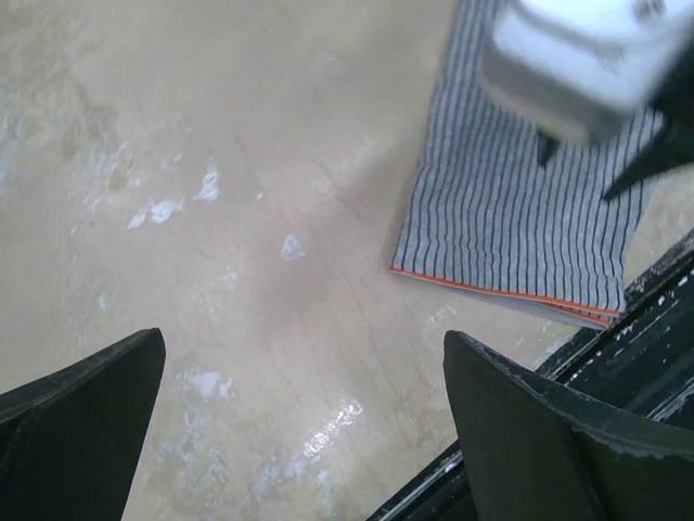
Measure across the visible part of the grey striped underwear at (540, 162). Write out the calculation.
True size ≈ 16.4 cm
Endpoints: (428, 134), (649, 190)
Apparent size = sqrt((649 - 428)^2 + (190 - 134)^2) = 228 px
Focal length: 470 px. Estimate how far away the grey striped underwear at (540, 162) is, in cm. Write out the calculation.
Depth = focal length * true size / apparent size = 470 * 16.4 / 228 = 33.8 cm
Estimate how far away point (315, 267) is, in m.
0.32
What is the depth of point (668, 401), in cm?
33.1
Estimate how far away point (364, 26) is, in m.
0.32
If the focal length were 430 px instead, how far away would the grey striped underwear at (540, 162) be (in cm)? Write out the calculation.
Depth = focal length * true size / apparent size = 430 * 16.4 / 228 = 30.9 cm
